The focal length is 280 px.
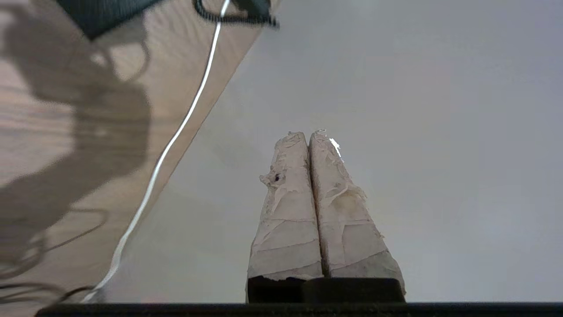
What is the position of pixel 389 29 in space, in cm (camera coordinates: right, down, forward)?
(17.3, -20.8, 44.8)

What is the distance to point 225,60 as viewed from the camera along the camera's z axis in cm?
59.5

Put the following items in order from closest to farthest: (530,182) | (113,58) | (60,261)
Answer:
(530,182), (113,58), (60,261)

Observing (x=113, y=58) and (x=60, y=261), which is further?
(x=60, y=261)

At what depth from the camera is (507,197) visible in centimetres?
33.4

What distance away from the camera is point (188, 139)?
0.66m

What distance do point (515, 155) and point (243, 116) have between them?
449mm

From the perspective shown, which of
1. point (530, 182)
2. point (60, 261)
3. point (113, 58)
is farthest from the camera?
point (60, 261)

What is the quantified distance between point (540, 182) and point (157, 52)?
1.912 feet

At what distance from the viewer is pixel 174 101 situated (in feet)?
1.89

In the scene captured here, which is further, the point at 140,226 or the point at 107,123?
the point at 140,226

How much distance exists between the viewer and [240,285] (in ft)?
1.68

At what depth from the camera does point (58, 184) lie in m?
0.52

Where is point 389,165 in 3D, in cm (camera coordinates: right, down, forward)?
(15.8, 0.9, 41.3)

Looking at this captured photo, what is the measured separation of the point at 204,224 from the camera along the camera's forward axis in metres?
0.59

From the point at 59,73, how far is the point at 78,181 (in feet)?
0.71

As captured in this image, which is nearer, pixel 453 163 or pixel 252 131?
pixel 453 163

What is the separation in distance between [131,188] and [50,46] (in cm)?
33.1

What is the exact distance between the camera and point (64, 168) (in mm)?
509

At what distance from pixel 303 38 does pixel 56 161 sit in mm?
499

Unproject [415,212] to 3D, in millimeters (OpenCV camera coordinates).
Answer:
(184, 73, 383)

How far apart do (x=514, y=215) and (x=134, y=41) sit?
0.59 meters

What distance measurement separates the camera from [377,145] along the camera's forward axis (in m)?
0.43
